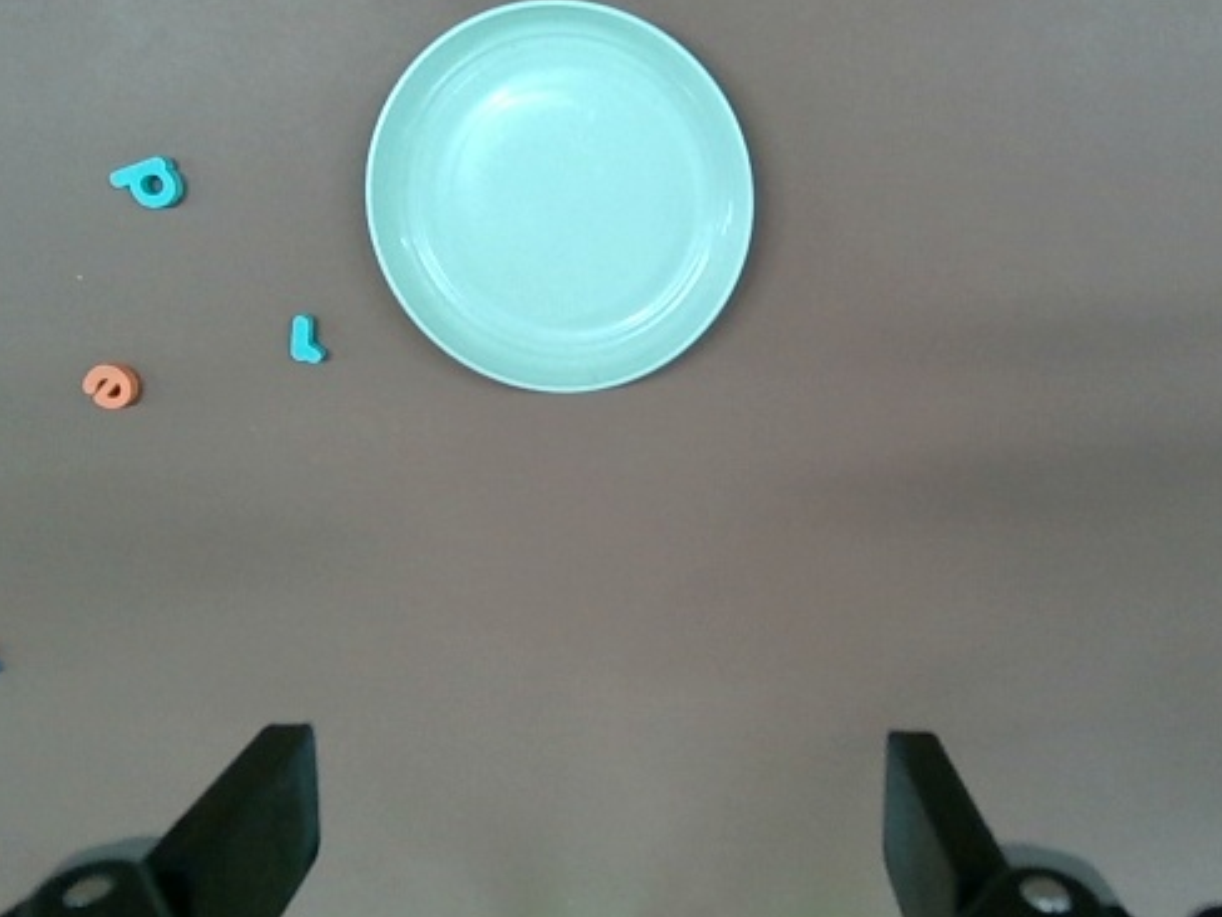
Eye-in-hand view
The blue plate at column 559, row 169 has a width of 19.8 centimetres.
